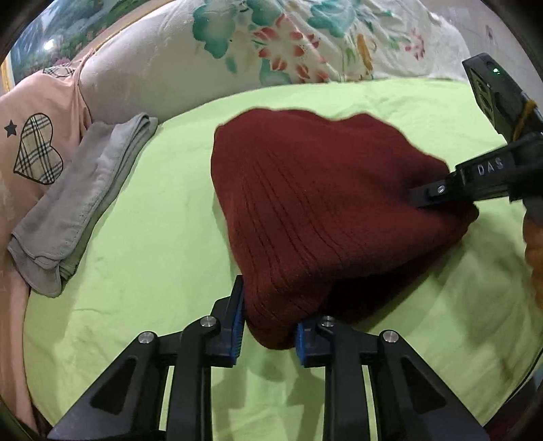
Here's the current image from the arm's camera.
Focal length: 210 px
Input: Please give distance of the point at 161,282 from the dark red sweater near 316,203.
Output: 17 cm
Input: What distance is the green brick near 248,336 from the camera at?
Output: This image doesn't seem to have a green brick in it.
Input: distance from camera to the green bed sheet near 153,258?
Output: 21 cm
